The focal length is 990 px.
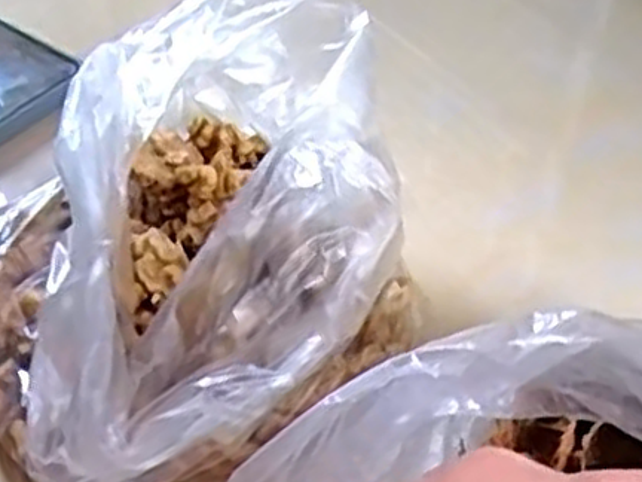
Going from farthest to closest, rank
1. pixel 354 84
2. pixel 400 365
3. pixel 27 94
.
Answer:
pixel 27 94
pixel 354 84
pixel 400 365

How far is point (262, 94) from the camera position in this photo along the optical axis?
0.39 m

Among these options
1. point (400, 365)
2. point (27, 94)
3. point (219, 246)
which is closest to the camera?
point (400, 365)

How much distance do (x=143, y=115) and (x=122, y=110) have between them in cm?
1.3

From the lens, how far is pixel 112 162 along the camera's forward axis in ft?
1.03

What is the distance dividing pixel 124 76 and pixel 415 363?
0.16m

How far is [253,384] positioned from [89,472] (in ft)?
0.18

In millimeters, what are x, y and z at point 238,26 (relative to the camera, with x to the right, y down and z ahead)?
(-29, -77, 351)

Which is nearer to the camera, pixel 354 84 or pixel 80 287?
pixel 80 287

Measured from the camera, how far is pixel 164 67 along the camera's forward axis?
0.34m

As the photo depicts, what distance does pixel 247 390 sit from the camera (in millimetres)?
294

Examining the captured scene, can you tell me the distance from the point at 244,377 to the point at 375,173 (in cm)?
8.8

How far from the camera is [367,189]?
0.33 metres

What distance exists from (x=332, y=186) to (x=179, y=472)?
10.3cm

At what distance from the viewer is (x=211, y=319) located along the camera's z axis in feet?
1.03

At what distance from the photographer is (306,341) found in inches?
11.67

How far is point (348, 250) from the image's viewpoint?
1.016ft

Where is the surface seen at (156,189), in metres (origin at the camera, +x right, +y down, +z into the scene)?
(-0.063, -0.020, 0.376)

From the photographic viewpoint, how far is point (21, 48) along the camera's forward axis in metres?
0.46

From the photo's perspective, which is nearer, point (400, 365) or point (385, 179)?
point (400, 365)

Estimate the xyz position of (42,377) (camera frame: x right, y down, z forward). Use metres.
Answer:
(-0.081, 0.040, 0.289)

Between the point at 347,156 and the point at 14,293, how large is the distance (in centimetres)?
12.2

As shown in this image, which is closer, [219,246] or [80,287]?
[80,287]
